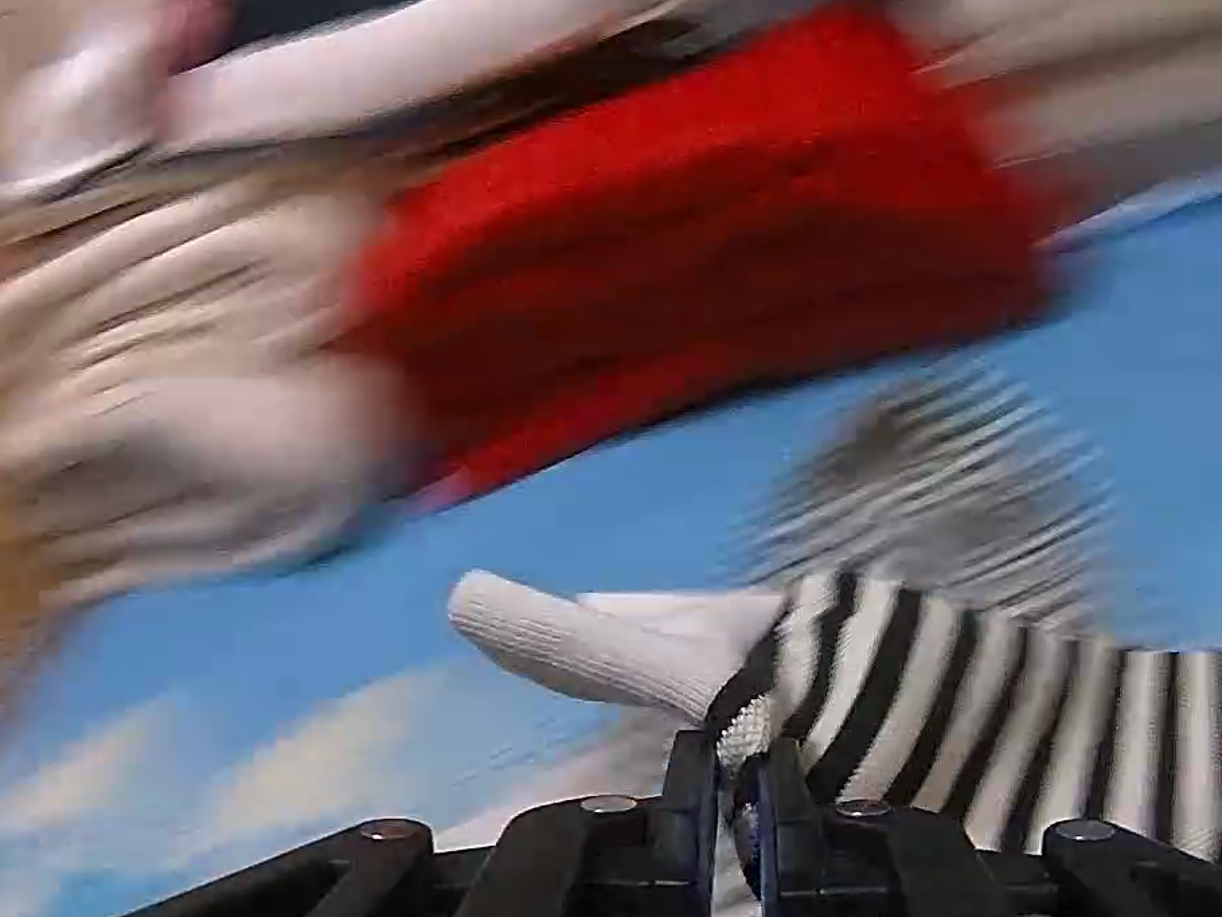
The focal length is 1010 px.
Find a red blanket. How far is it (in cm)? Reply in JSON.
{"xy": [789, 207], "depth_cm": 68.8}
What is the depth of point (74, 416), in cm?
88.7
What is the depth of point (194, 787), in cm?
61.7
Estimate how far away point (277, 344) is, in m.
0.85
